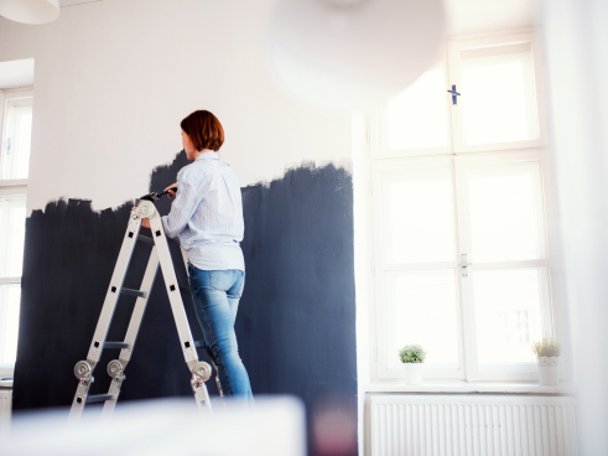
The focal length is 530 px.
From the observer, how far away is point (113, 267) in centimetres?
268

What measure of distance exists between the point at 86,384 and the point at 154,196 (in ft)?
2.55

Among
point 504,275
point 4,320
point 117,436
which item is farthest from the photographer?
point 4,320

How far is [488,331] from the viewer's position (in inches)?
105

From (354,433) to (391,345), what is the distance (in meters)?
0.55

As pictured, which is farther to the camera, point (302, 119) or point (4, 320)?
point (4, 320)

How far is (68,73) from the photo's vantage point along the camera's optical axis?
291 cm

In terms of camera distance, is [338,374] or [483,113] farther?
[483,113]

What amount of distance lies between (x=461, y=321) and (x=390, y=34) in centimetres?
148

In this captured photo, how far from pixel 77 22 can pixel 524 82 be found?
97.4 inches

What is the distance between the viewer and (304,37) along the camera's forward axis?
2729mm

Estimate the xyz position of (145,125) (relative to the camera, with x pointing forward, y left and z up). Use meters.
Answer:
(2.76, 0.83, 0.53)

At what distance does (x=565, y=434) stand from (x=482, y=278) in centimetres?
77

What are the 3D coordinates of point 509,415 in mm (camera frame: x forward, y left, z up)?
(2361, -892, -816)

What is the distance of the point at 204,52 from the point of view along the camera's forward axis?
275cm

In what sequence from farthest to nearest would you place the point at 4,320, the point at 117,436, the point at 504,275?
the point at 4,320 > the point at 504,275 > the point at 117,436

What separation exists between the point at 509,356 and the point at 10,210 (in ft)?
9.89

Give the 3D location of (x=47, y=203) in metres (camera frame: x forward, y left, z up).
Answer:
(2.81, 1.38, 0.13)

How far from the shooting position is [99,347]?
2.03 m

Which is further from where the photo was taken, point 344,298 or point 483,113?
point 483,113

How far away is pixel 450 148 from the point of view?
278 centimetres

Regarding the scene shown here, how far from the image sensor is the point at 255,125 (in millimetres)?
2619

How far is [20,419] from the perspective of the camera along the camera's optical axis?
263 centimetres
